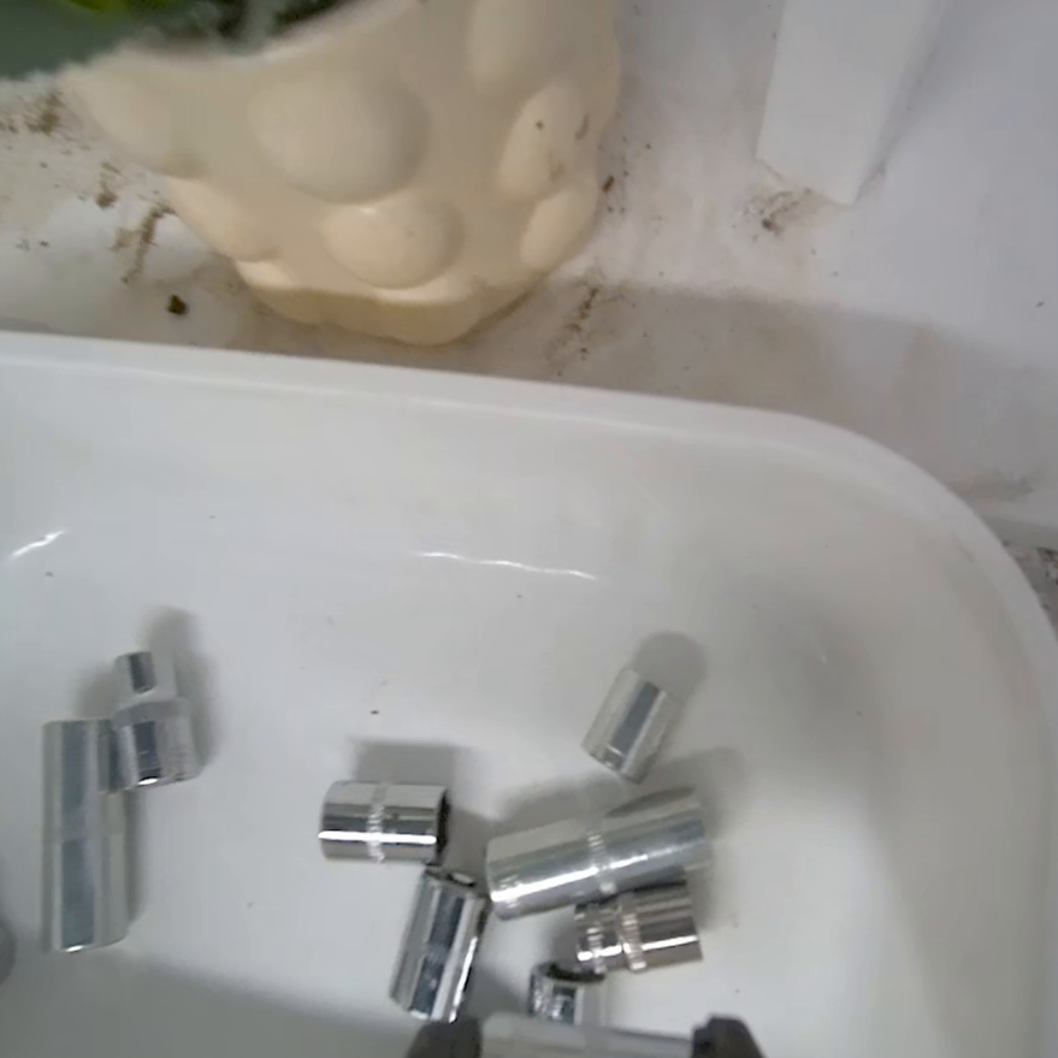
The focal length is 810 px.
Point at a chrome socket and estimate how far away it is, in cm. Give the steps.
Location: (382, 819)
Edges: (320, 818), (447, 826)
Size in pixels = sqrt((447 - 320)**2 + (826 - 818)**2) = 127 px
Actual size ~ 2.8 cm
Distance from the camera = focal length * actual size / size in pixels = 810 * 2.8 / 127 = 17.9 cm
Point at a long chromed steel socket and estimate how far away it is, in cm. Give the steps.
Location: (583, 858)
Edges: (486, 881), (706, 826)
Size in pixels = sqrt((706 - 486)**2 + (881 - 826)**2) = 227 px
Actual size ~ 4.7 cm
Distance from the camera = focal length * actual size / size in pixels = 810 * 4.7 / 227 = 16.8 cm
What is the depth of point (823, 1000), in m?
0.173
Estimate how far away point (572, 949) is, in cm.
17.8
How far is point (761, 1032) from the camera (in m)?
0.174
